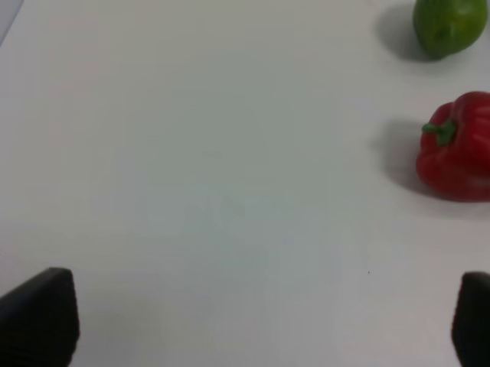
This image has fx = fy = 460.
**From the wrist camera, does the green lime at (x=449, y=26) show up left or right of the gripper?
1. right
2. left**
1.

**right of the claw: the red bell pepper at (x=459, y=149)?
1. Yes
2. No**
1.

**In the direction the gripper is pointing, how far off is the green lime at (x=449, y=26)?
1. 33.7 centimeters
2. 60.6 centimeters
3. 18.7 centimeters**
1.

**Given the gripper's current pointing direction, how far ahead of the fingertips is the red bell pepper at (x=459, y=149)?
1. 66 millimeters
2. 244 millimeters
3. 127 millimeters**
2.

